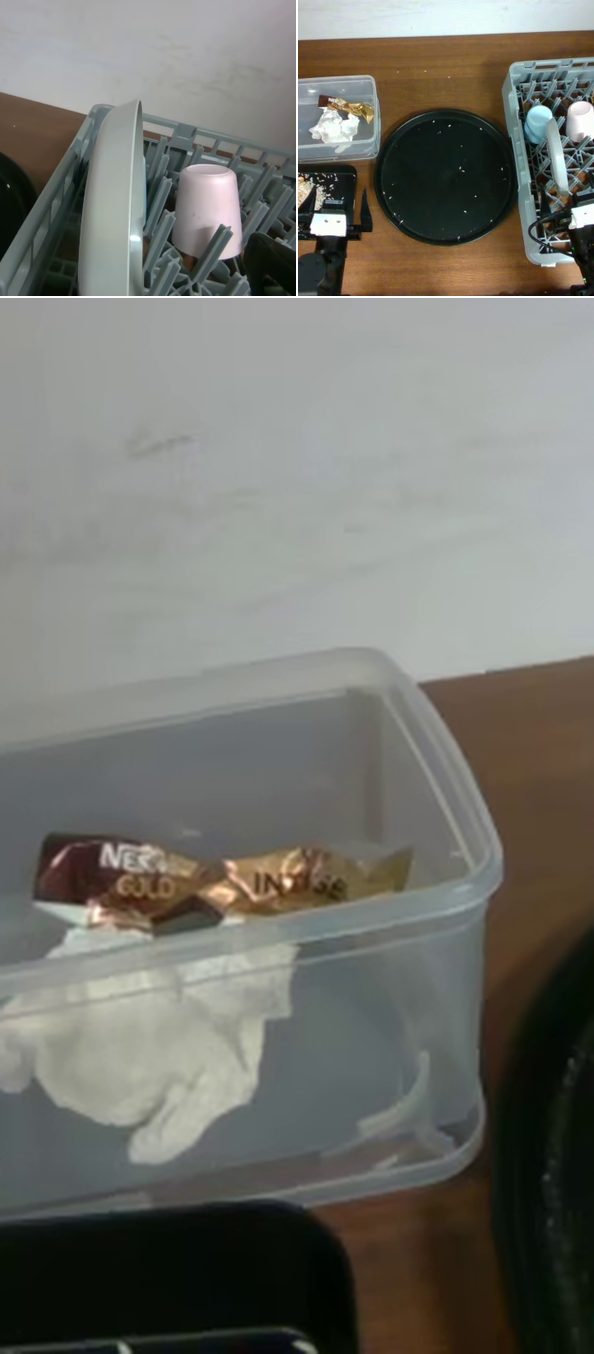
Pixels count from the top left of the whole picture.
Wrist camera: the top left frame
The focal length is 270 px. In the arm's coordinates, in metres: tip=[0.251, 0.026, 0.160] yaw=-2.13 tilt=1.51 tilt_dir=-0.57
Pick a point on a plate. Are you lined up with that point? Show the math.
Plate: at (117, 197)
Going straight down, the gripper lands at: (108, 252)
Gap right in the picture ≈ 0.001 m
Gap up in the picture ≈ 0.016 m
Picture right, in the arm's axes = (cos(yaw), sin(yaw)) = (cos(-2.13), sin(-2.13)) = (-0.531, -0.848)
Picture up, in the arm's axes = (-sin(yaw), cos(yaw)) = (0.848, -0.531)
Move = gap right * picture right + gap up * picture up = 0.001 * (-0.531, -0.848) + 0.016 * (0.848, -0.531) = (0.013, -0.009) m
Target = tip + move = (0.251, 0.026) + (0.013, -0.009) = (0.264, 0.017) m
Distance to move = sqrt(0.013^2 + (-0.009)^2) = 0.016 m
Lined up (within 0.02 m)? 0.016 < 0.02, so yes
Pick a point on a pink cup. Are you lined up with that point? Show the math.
Pink cup: at (205, 209)
Going straight down, the gripper lands at: (108, 252)
Gap right in the picture ≈ 0.113 m
Gap up in the picture ≈ 0.140 m
Picture right, in the arm's axes = (cos(yaw), sin(yaw)) = (cos(-2.13), sin(-2.13)) = (-0.531, -0.848)
Picture up, in the arm's axes = (-sin(yaw), cos(yaw)) = (0.848, -0.531)
Move = gap right * picture right + gap up * picture up = 0.113 * (-0.531, -0.848) + 0.140 * (0.848, -0.531) = (0.059, -0.170) m
Target = tip + move = (0.251, 0.026) + (0.059, -0.170) = (0.310, -0.144) m
Distance to move = sqrt(0.059^2 + (-0.170)^2) = 0.180 m
Lined up (within 0.02 m)? 0.180 >= 0.02, so no
